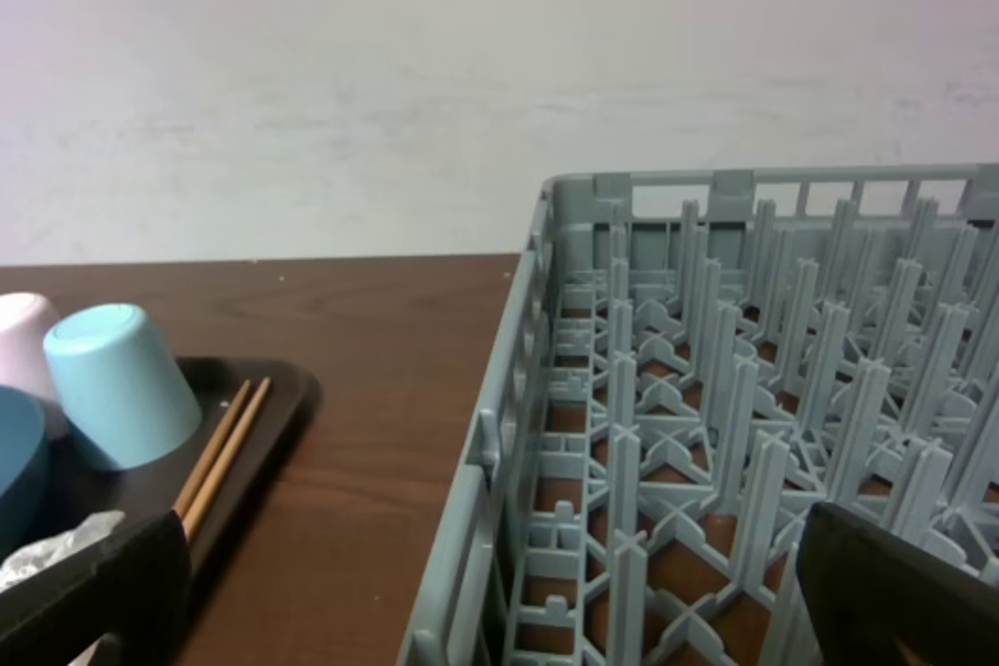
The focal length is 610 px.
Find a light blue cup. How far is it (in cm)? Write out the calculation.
Location: (128, 403)
Endpoints: (91, 309), (151, 459)
Span in the image = sqrt((151 - 91)**2 + (459 - 309)**2) = 162 px
Real span ~ 9.7 cm
Depth = focal length * real span / span in the image = 610 * 9.7 / 162 = 36.5 cm
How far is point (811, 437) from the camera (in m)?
0.33
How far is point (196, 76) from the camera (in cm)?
56.8
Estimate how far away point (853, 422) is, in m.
0.27
